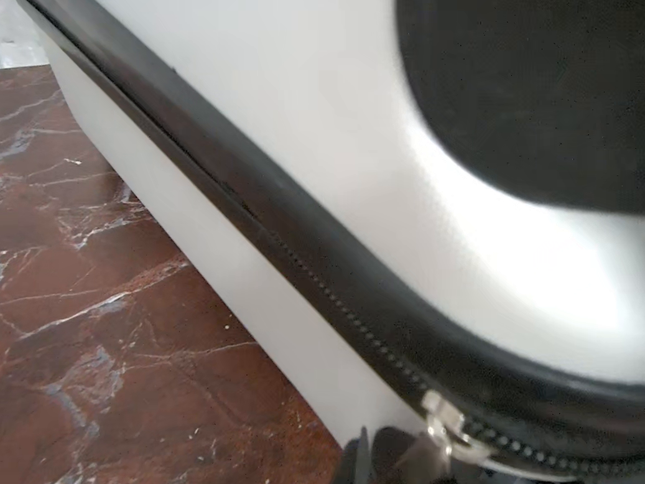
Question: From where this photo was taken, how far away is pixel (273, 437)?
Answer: 6.9 inches

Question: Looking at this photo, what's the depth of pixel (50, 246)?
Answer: 9.9 inches

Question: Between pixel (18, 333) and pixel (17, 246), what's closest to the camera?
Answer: pixel (18, 333)

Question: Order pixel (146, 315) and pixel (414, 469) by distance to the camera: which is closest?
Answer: pixel (414, 469)

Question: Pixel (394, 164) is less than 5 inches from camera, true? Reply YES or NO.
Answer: YES

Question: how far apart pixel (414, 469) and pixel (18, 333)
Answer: 7.8 inches

